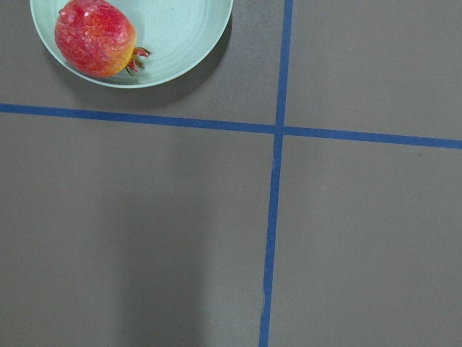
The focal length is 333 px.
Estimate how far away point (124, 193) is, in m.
0.386
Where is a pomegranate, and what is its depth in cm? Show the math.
Location: (96, 38)
Opposite edges: (66, 59), (127, 20)
Apparent size = √((127 − 66)² + (59 − 20)²) = 72 px
Physical size ≈ 7.2 cm
Depth = focal length × physical size ÷ apparent size = 333 × 7.2 ÷ 72 = 33.3 cm
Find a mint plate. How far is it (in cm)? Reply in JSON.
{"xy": [181, 37], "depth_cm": 38.9}
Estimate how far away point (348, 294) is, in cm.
37.9
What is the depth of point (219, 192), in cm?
38.6
